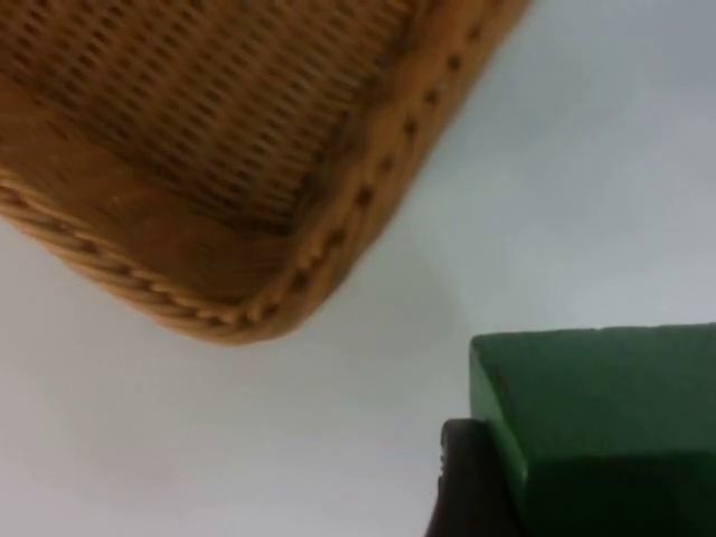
Roughly how far is the surface at (200, 300) from the surface at (561, 17) in the actual scene? Reply in plain English.
Approximately 168 millimeters.
How far is the surface at (622, 254) located from the surface at (653, 74)? Reply in plain English.
They're about 67 millimeters apart.
Depth comparison between the surface at (200, 300) and the surface at (244, 387): which is farther? Reply in plain English.
The surface at (244, 387) is farther.
